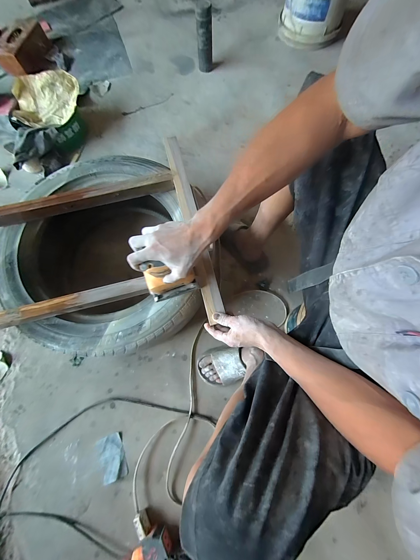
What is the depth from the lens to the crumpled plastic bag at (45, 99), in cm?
84.1
